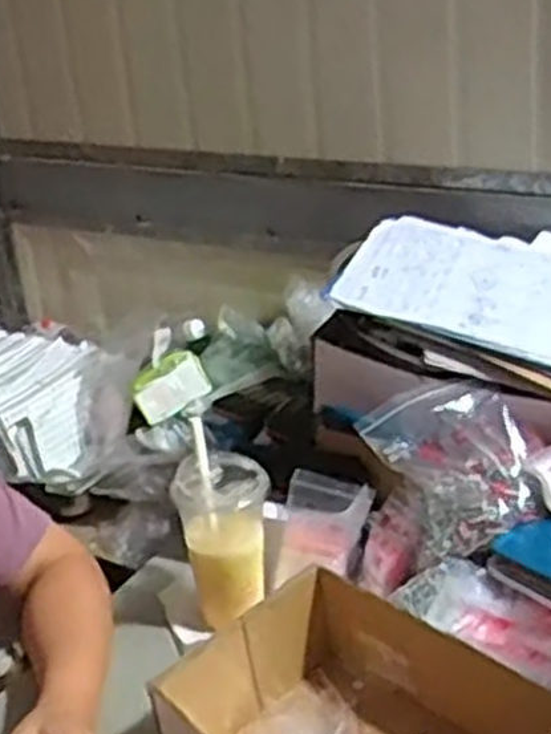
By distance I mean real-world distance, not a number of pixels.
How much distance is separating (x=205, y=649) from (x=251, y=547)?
0.144 meters

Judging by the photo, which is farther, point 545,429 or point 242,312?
point 242,312

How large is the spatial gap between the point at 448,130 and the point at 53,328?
2.444ft

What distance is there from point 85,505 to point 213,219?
1.362ft

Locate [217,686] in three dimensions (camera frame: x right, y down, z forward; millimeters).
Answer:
(-48, 265, 860)

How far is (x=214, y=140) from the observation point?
1.336 m

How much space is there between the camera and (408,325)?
101.6 centimetres

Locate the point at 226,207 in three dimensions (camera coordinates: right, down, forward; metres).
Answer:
(-0.066, -0.216, 1.365)

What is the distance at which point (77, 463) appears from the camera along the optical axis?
1.333 metres

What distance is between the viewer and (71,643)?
89.6 centimetres

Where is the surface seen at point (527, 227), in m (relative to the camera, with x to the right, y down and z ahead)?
(0.300, -0.165, 1.179)

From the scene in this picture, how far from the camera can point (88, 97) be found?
1.373m

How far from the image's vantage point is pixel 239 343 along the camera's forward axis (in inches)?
55.13

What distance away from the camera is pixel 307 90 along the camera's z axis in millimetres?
1249

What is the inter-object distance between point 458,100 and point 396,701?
66.9 cm

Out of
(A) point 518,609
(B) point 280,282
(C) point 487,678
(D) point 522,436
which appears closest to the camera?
(C) point 487,678

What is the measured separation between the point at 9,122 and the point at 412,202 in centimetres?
62.4

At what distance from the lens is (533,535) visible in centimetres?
92.8

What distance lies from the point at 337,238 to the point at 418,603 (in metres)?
0.553

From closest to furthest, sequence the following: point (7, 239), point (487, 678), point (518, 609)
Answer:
1. point (487, 678)
2. point (518, 609)
3. point (7, 239)

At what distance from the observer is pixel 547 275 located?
3.552ft

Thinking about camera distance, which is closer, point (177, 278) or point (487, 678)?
point (487, 678)
